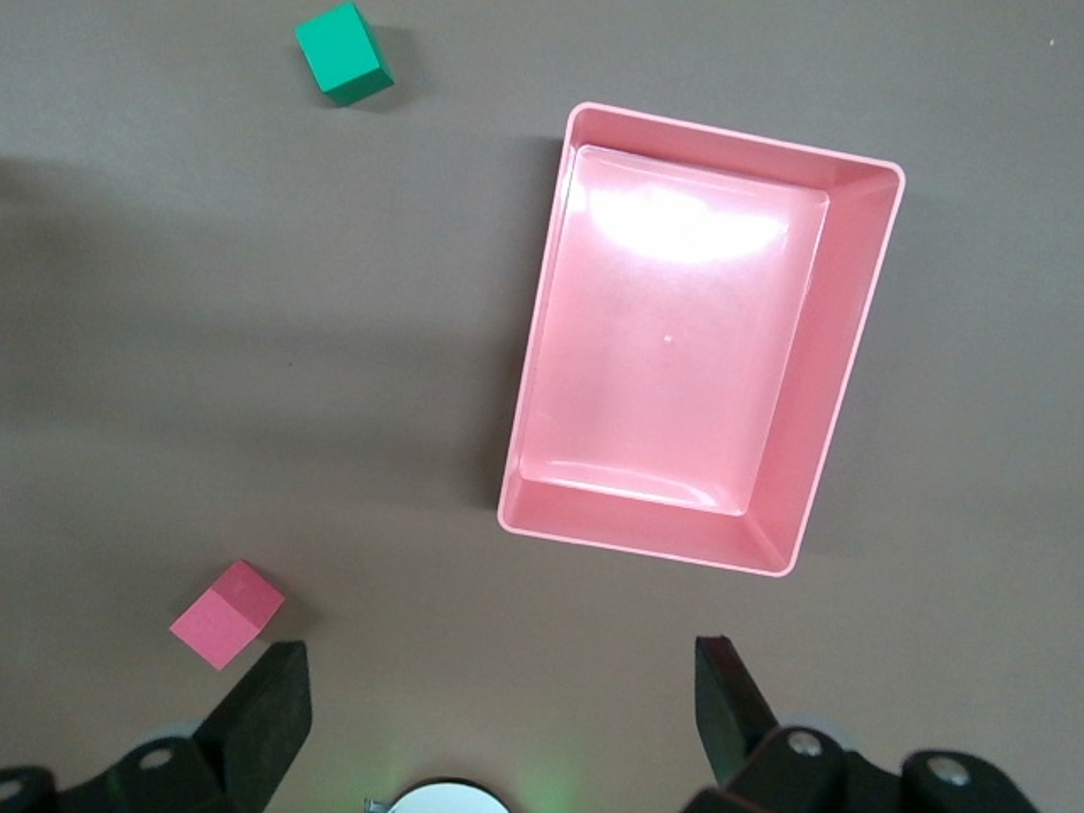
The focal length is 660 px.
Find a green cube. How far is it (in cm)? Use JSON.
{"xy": [336, 41], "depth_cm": 48.5}
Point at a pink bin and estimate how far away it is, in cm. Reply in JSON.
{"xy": [713, 258], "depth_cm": 56.6}
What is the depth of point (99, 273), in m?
0.576
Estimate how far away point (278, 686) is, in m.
0.133
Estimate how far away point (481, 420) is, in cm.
60.3
